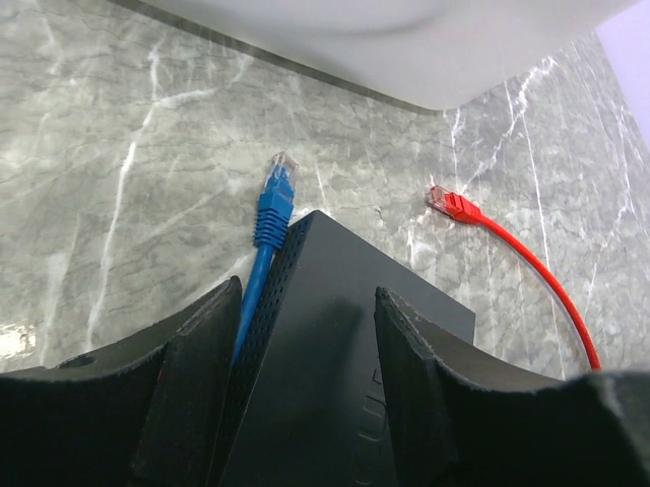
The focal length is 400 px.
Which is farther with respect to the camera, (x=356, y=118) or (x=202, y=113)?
(x=356, y=118)

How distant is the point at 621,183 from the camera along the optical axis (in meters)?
0.469

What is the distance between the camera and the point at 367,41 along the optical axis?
0.608 feet

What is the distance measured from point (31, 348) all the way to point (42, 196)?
4.8 cm

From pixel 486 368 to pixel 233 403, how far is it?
3.55 inches

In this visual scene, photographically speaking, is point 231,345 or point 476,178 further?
point 476,178

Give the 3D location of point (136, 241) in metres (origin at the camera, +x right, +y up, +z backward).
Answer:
(-0.066, 0.001, -0.140)

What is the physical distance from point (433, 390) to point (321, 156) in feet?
0.494

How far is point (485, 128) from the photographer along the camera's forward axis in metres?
0.315

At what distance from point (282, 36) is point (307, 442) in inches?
6.73

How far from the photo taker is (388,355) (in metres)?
0.121

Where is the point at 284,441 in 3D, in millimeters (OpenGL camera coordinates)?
(-13, -65, -131)

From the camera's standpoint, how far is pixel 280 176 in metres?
0.179

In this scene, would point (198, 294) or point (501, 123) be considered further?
point (501, 123)

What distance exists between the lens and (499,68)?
8.63 inches

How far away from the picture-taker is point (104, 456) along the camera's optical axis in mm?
62

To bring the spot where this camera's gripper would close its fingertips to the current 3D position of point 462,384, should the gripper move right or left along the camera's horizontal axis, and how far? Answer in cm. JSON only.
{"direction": "right", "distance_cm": 2.7}

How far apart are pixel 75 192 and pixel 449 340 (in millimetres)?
127

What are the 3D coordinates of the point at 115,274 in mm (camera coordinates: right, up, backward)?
(-70, -10, -133)

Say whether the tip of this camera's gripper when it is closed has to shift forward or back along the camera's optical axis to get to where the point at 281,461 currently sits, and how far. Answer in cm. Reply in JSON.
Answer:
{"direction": "back", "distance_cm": 2.0}

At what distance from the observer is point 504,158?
317mm

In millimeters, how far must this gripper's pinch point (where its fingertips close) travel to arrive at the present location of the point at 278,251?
25

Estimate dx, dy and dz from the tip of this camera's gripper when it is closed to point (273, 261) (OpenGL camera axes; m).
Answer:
(-0.015, 0.011, -0.015)

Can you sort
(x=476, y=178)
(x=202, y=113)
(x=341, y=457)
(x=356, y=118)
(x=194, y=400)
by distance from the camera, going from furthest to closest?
(x=476, y=178) > (x=356, y=118) > (x=202, y=113) > (x=341, y=457) > (x=194, y=400)

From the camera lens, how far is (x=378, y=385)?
159 millimetres

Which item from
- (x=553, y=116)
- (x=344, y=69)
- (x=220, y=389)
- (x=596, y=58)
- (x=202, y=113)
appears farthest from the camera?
(x=596, y=58)

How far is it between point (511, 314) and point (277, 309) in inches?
7.09
